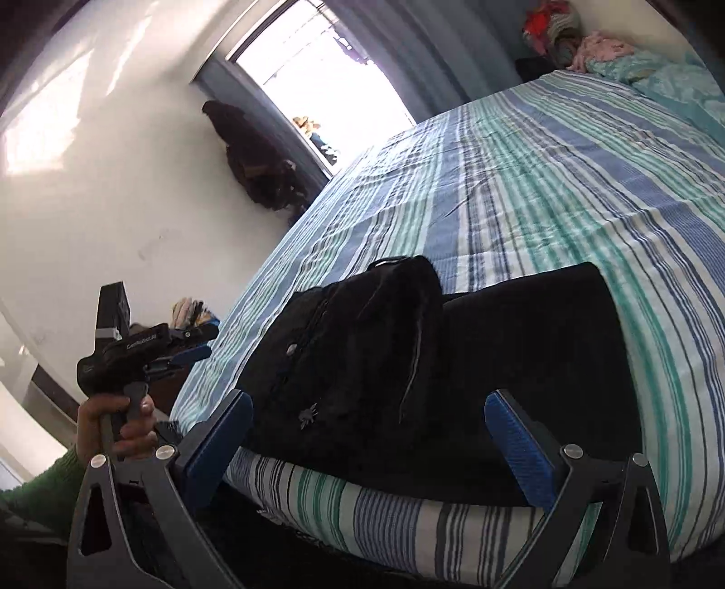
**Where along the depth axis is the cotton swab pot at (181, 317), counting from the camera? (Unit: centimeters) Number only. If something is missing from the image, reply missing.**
missing

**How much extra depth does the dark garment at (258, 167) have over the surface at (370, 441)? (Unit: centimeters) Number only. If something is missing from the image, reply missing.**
194.3

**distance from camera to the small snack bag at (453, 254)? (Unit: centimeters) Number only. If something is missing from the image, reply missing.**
missing

